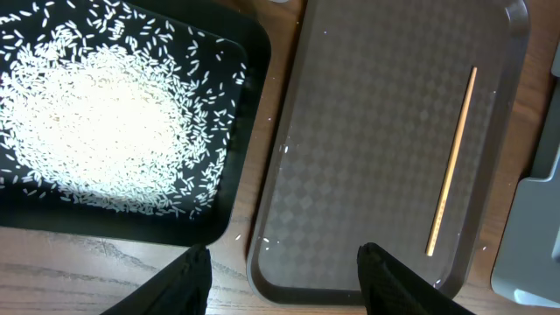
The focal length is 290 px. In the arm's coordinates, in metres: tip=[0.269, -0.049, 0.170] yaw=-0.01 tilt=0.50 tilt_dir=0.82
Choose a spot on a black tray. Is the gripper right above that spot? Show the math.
Black tray: pixel (53, 215)
Going straight down, the gripper lands at: (213, 177)
Offset right in the image ≈ -0.120 m
Offset up in the image ≈ -0.022 m
Image right, in the arm's axes = (cos(yaw), sin(yaw)) = (cos(-0.01), sin(-0.01)) = (1.000, -0.010)
Image up, in the arm's axes = (-sin(yaw), cos(yaw)) = (0.010, 1.000)
Move = offset right × image right + offset up × image up = -0.120 × (1.000, -0.010) + (-0.022) × (0.010, 1.000) = (-0.120, -0.021) m
Goal = tip + move = (0.269, -0.049) + (-0.120, -0.021) = (0.149, -0.070) m
Distance to move = √((-0.120)² + (-0.021)²) = 0.122 m
Lined up (within 0.02 m)? 0.122 ≥ 0.02, so no
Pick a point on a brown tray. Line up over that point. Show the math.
Brown tray: pixel (389, 52)
Going straight down, the gripper lands at: (213, 177)
Offset right in the image ≈ 0.187 m
Offset up in the image ≈ 0.130 m
Image right, in the arm's axes = (cos(yaw), sin(yaw)) = (cos(-0.01), sin(-0.01)) = (1.000, -0.010)
Image up, in the arm's axes = (-sin(yaw), cos(yaw)) = (0.010, 1.000)
Move = offset right × image right + offset up × image up = 0.187 × (1.000, -0.010) + 0.130 × (0.010, 1.000) = (0.188, 0.128) m
Goal = tip + move = (0.269, -0.049) + (0.188, 0.128) = (0.457, 0.079) m
Distance to move = √(0.188² + 0.128²) = 0.227 m
Lined up already (within 0.02 m)? 0.227 ≥ 0.02, so no
